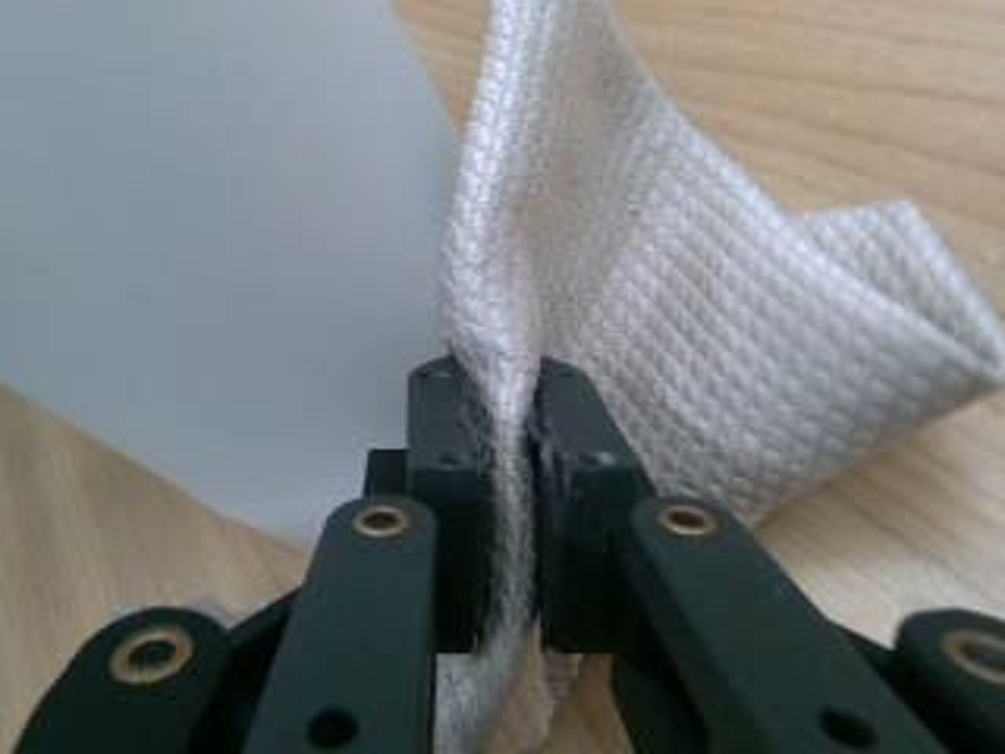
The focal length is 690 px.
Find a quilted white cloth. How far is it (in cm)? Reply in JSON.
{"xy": [720, 315], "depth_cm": 9.5}
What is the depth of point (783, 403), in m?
0.09
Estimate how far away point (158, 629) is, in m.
0.06
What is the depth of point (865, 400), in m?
0.08
